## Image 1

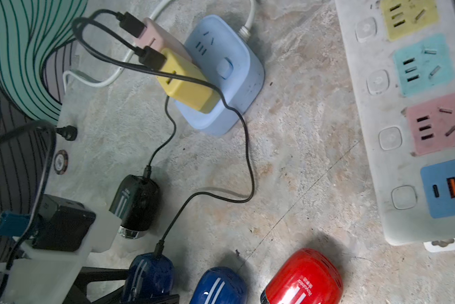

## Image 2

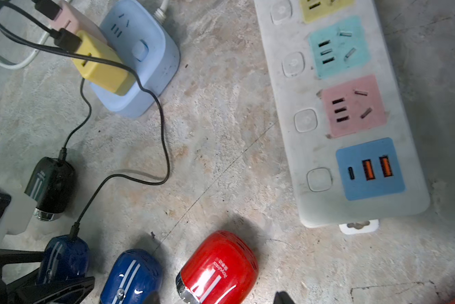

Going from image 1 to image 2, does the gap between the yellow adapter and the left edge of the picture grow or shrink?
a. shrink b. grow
a. shrink

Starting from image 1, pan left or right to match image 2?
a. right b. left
a. right

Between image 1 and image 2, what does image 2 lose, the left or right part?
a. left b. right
a. left

